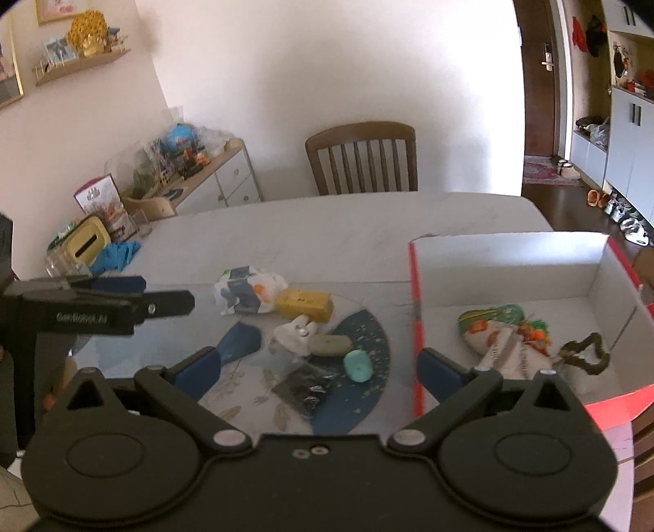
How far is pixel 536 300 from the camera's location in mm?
342

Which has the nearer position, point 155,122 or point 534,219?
point 534,219

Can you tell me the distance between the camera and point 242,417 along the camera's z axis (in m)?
0.325

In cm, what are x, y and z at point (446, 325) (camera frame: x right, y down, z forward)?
(15.8, 5.7, 35.7)

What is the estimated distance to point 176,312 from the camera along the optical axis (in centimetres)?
20.1

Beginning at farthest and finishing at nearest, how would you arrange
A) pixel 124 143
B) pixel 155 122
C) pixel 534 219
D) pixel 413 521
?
pixel 155 122
pixel 124 143
pixel 534 219
pixel 413 521

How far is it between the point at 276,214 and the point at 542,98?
115.39 inches

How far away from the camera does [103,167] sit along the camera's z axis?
2.947 ft

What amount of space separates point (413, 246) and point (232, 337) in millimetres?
282

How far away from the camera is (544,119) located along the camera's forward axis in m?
2.030

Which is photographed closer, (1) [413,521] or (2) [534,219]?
(1) [413,521]

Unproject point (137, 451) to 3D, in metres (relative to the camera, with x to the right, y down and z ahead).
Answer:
(-0.036, 0.034, 0.045)

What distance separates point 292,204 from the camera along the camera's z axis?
0.716 meters

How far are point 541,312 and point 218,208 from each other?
1111 millimetres

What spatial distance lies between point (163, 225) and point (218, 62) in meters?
0.821

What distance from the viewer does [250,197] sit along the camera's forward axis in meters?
1.378

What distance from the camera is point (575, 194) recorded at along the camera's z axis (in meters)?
1.774

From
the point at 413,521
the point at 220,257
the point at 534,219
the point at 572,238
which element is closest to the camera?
the point at 413,521

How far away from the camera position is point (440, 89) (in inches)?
38.73

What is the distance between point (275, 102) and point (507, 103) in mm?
1001

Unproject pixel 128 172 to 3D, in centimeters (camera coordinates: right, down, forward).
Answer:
(-72.4, -40.1, 92.7)

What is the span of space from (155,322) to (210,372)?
0.465 m

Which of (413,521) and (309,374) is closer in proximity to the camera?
(413,521)
